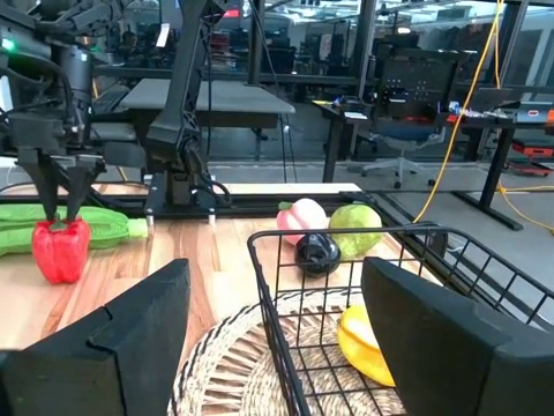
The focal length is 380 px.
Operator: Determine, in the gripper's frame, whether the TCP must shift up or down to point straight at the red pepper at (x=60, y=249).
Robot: down
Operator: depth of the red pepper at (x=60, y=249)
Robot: about 436 millimetres
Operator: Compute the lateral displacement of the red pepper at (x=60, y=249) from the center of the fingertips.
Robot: left 227 millimetres
